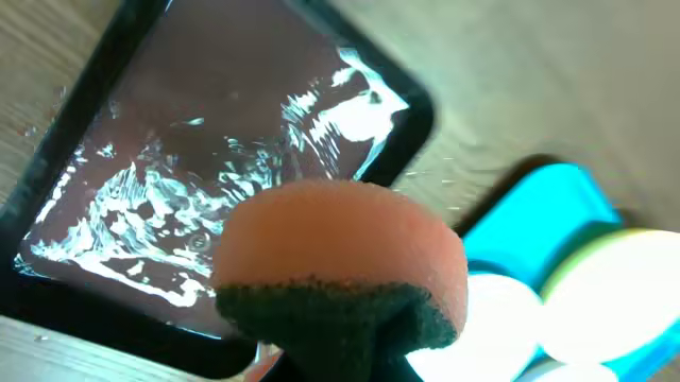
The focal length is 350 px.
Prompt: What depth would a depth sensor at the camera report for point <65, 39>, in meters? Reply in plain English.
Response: Somewhere near 0.201 m.

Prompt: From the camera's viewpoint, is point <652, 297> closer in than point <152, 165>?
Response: No

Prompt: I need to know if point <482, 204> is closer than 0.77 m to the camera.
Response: Yes

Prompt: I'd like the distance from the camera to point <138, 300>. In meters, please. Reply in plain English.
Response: Somewhere near 0.269 m.

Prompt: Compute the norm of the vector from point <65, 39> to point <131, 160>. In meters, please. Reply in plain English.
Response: That's roughly 0.078 m.

